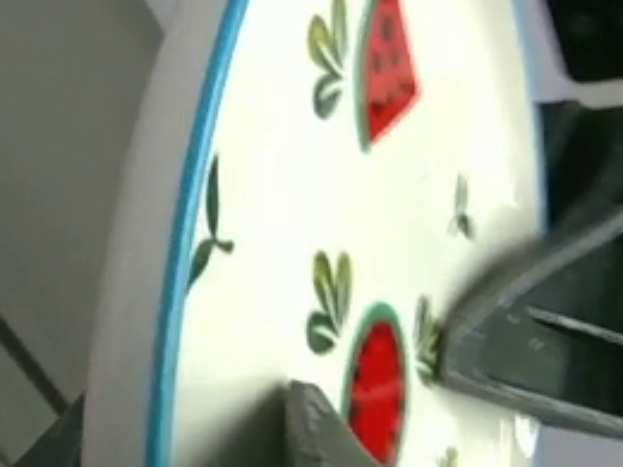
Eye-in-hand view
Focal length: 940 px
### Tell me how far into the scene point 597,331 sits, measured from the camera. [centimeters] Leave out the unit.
25.6

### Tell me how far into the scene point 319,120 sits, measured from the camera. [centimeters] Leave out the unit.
15.8

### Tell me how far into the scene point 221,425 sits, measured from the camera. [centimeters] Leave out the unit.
12.5

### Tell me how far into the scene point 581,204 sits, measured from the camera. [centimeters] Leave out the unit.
27.0

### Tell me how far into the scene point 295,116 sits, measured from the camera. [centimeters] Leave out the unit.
14.9

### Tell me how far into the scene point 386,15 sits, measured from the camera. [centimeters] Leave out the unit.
18.0

